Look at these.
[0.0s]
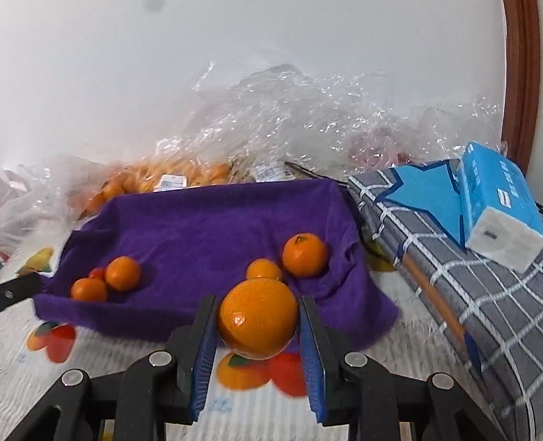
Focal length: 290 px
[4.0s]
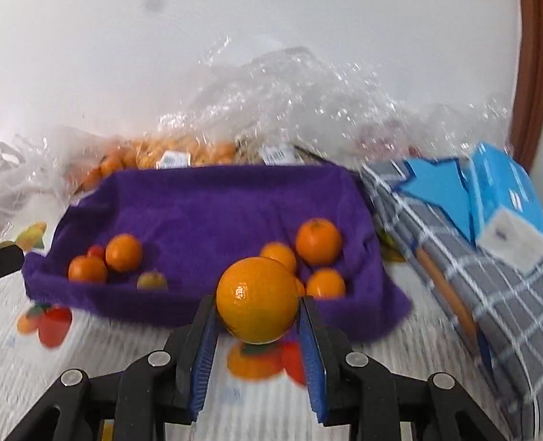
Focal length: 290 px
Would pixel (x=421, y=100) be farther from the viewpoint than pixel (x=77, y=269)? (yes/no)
yes
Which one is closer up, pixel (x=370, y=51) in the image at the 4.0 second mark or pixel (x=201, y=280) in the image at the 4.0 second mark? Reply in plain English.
For pixel (x=370, y=51) in the image at the 4.0 second mark versus pixel (x=201, y=280) in the image at the 4.0 second mark, closer to the camera is pixel (x=201, y=280) in the image at the 4.0 second mark.
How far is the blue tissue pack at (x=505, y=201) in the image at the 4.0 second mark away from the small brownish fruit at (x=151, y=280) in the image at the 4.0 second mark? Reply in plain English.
Straight-line distance, the blue tissue pack at (x=505, y=201) in the image at the 4.0 second mark to the small brownish fruit at (x=151, y=280) in the image at the 4.0 second mark: 34 centimeters.
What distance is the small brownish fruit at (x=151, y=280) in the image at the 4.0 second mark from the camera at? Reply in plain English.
The photo places the small brownish fruit at (x=151, y=280) in the image at the 4.0 second mark at a depth of 24 centimeters.
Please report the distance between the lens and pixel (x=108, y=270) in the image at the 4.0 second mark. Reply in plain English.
The depth of pixel (x=108, y=270) in the image at the 4.0 second mark is 27 centimeters.
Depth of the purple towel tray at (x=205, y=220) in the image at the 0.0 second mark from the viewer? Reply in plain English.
The estimated depth of the purple towel tray at (x=205, y=220) in the image at the 0.0 second mark from the camera is 38 centimeters.
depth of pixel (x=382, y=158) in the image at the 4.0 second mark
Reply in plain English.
Along the camera's viewing axis, pixel (x=382, y=158) in the image at the 4.0 second mark is 38 centimeters out.
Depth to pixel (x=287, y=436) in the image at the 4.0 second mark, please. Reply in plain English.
The camera sees pixel (x=287, y=436) in the image at the 4.0 second mark at a depth of 16 centimeters.
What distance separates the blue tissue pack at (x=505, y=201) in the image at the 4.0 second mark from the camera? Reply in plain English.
The range from the camera to the blue tissue pack at (x=505, y=201) in the image at the 4.0 second mark is 22 centimeters.
